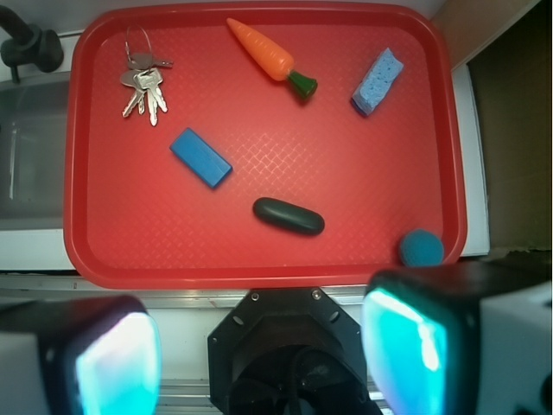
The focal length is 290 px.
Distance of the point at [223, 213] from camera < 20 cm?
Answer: No
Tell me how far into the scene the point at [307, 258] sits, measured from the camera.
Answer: 31.0 cm
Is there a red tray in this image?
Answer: Yes
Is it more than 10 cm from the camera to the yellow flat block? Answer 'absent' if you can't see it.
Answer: absent
